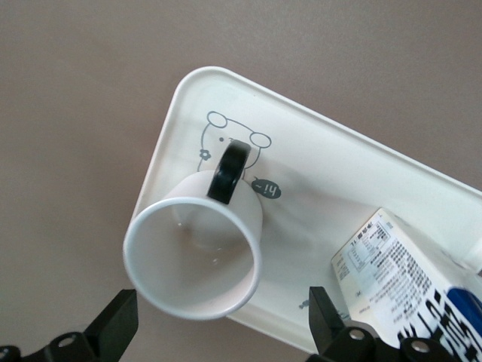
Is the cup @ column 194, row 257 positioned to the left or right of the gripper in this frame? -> Left.
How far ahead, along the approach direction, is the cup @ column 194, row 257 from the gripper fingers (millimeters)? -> 113 millimetres.
